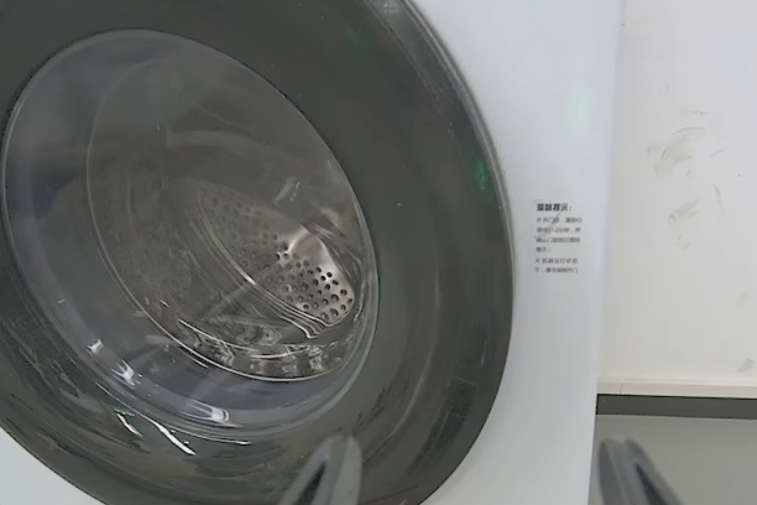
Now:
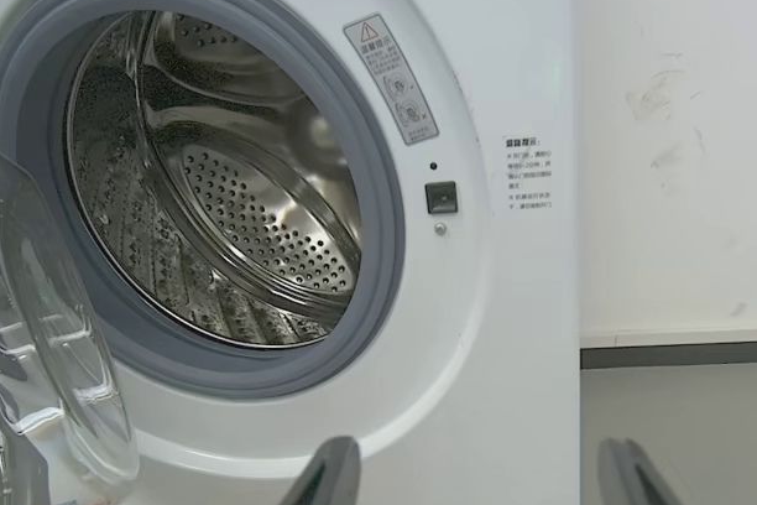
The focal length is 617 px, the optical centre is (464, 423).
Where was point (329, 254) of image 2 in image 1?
[338, 285]
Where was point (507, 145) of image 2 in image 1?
[538, 209]
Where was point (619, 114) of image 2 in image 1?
[639, 166]
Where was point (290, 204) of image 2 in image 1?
[302, 233]
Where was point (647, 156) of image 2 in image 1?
[665, 209]
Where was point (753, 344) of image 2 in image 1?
out of view
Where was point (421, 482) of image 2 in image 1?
out of view
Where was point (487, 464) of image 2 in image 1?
out of view
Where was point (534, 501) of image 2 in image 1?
out of view
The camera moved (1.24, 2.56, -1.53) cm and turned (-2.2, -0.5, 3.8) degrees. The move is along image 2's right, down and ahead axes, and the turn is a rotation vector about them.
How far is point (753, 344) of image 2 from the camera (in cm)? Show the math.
Same point in image 1: out of view, so can't triangulate
Depth ≈ 107.8 cm
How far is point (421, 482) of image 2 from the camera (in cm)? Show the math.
Same point in image 1: out of view, so can't triangulate
Depth ≈ 57.9 cm
